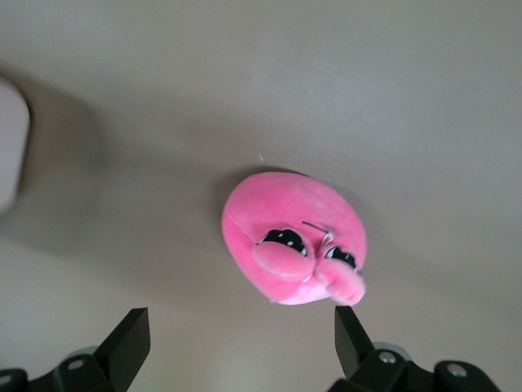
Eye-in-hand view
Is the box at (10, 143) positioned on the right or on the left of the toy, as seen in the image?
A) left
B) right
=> A
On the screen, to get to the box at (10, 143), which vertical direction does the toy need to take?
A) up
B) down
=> A
